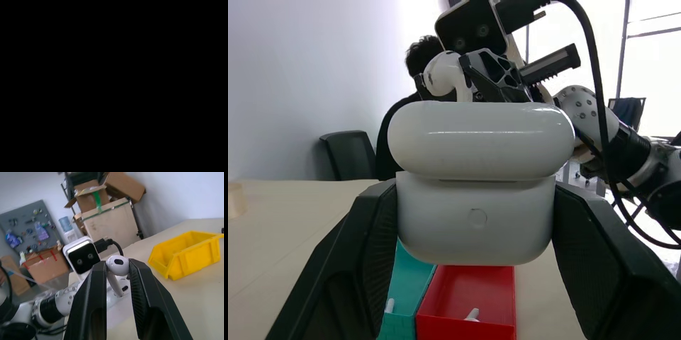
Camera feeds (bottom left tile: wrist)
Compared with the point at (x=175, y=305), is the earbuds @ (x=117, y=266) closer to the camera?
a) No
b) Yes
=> a)
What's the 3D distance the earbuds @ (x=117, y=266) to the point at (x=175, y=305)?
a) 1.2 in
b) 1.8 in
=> b)
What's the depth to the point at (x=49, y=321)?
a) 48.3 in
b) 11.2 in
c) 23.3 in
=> b)
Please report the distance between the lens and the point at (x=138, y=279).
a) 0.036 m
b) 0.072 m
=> b)
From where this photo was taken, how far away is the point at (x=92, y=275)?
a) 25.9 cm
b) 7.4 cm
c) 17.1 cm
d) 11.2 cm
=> b)
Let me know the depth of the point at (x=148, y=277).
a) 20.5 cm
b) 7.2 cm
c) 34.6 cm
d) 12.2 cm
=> b)
